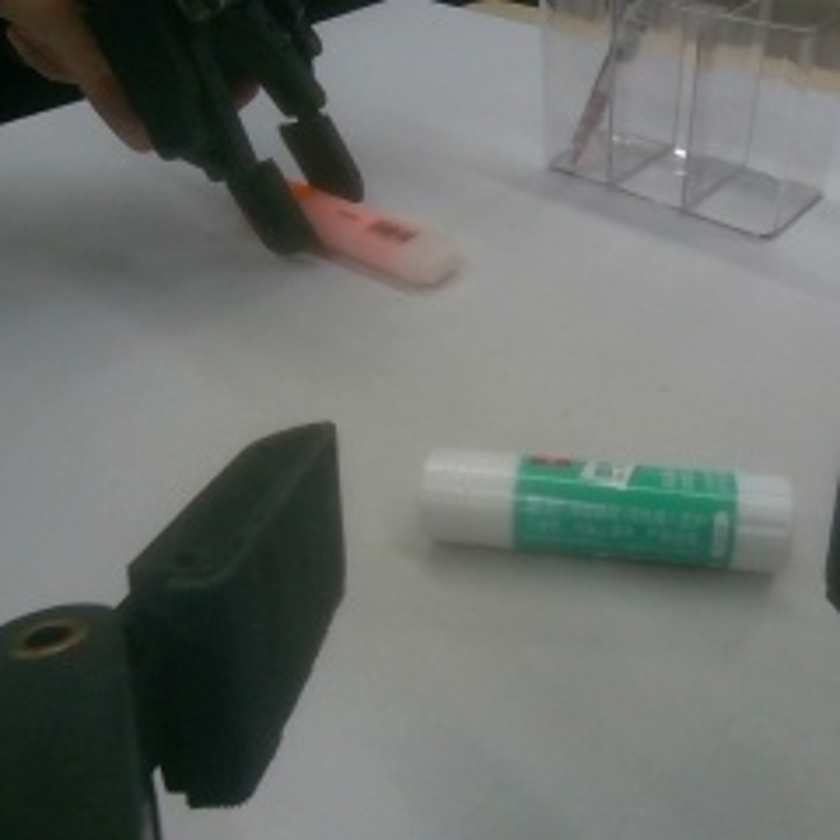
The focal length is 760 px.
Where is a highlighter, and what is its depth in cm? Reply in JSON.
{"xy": [390, 246], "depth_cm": 31.3}
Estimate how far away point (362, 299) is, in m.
0.309
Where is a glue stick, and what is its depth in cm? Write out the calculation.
Location: (526, 502)
Edge pixels: (420, 493), (790, 526)
Span in pixels = √((790 − 420)² + (526 − 493)²) = 371 px
Real span ≈ 9.4 cm
Depth = focal length × real span ÷ span in pixels = 760 × 9.4 ÷ 371 = 19.3 cm
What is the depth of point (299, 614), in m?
0.082
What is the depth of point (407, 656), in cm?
19.1
